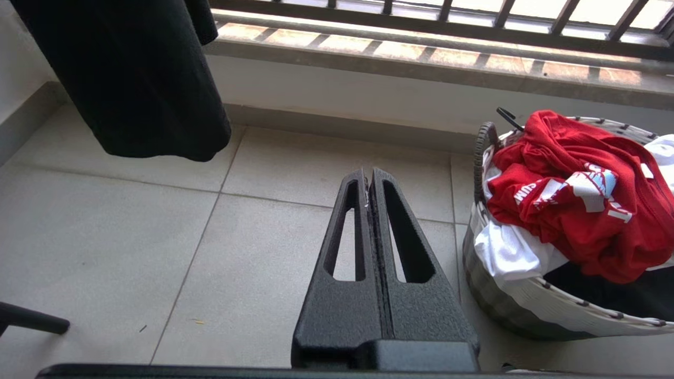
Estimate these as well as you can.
how far away is point (610, 34) from the camera in this shot
Answer in a sentence. From the viewpoint of this photo, point (610, 34) is 762 mm away.
Is point (148, 222) or is point (79, 315) the farther one from the camera? Answer in a sentence. Of point (148, 222) and point (79, 315), the more remote from the camera is point (148, 222).
What depth does the camera see point (488, 353) at? Answer in a sentence. The distance from the camera to point (488, 353) is 694 mm.
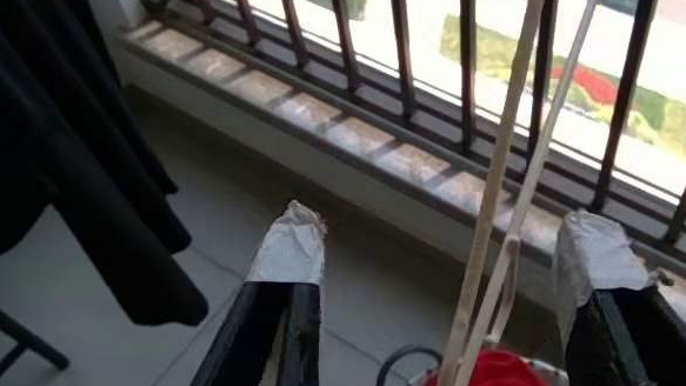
how far away is point (250, 80) from the camera in this shot
Answer in a sentence. From the viewpoint of this photo, point (250, 80) is 1597 mm away.
Is point (68, 293) or is point (506, 354) the farther one from the camera? Answer in a sentence. Of point (68, 293) and point (506, 354), the more remote from the camera is point (68, 293).
What depth does the camera see point (291, 115) at? Answer in a sentence. The distance from the camera to point (291, 115) is 1528 mm.
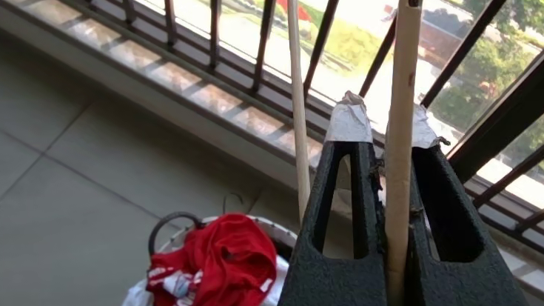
how far away is point (89, 242) from the camera in this shot
Answer in a sentence. From the viewpoint of this photo, point (89, 242) is 1382 mm away.
What depth does the camera see point (130, 26) at? Answer in a sentence. The distance from the camera to point (130, 26) is 1296 mm.
